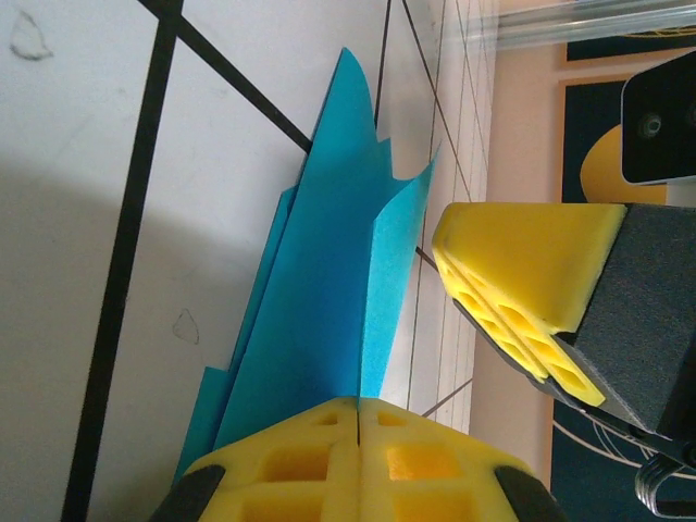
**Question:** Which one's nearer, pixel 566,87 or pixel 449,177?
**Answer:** pixel 449,177

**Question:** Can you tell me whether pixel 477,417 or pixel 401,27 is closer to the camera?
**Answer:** pixel 401,27

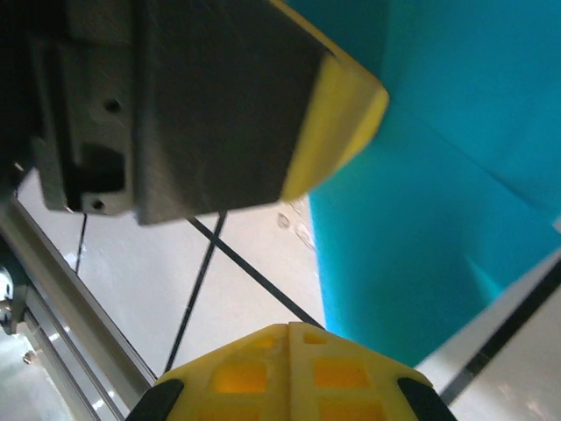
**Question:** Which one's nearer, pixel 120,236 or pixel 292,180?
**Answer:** pixel 292,180

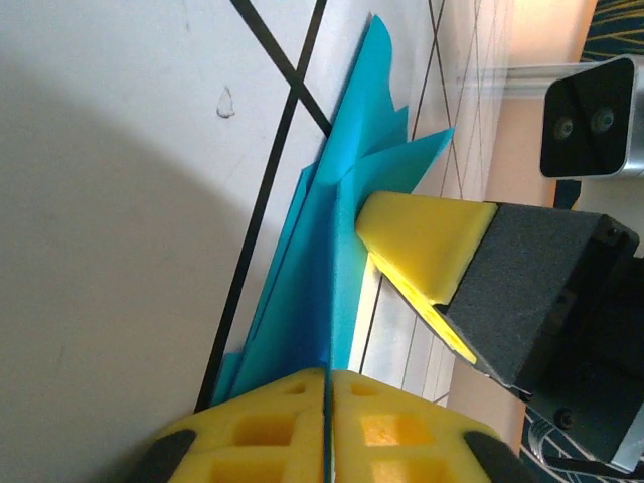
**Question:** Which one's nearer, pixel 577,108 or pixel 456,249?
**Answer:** pixel 456,249

